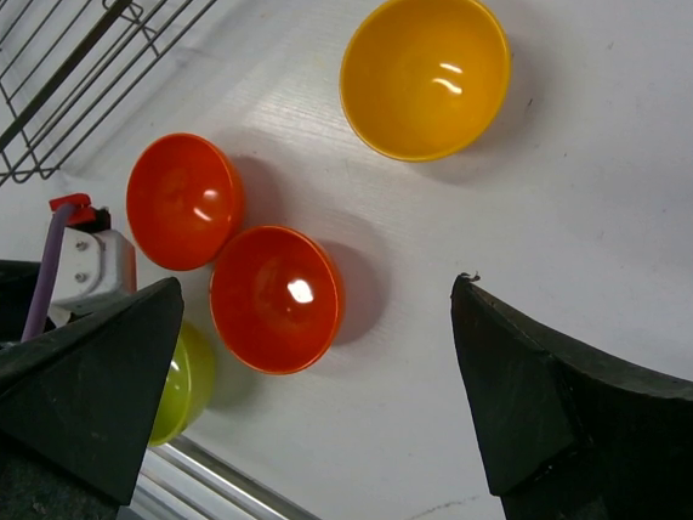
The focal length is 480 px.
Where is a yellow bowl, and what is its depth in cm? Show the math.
Pixel: (425, 74)
Edge pixels: (340, 75), (510, 75)
Size in pixels = 510 − 340 = 170 px
Physical size ≈ 11.1 cm
Depth = focal length × physical size / size in pixels = 480 × 11.1 / 170 = 31.3 cm
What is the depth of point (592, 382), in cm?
7.2
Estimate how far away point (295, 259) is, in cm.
37.6
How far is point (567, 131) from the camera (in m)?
0.32
